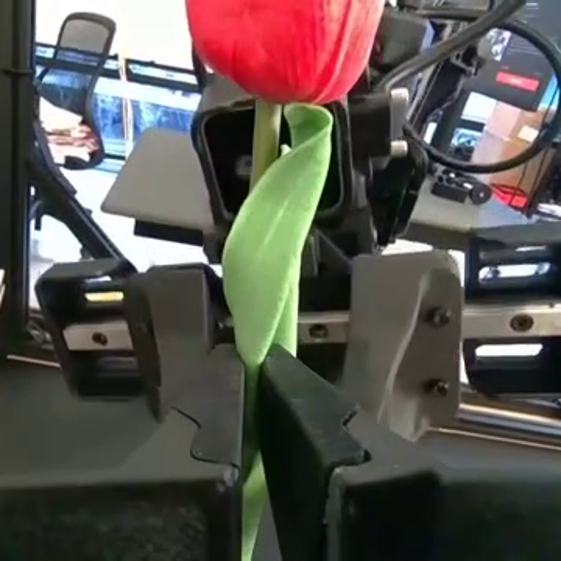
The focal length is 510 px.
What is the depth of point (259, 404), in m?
0.093
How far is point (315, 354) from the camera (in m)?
0.158
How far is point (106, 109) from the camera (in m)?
2.861
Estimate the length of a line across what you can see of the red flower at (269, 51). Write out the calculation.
True size: about 3.5 cm
Edges: (197, 51), (370, 51)
Size in pixels = 370 - 197 = 173 px
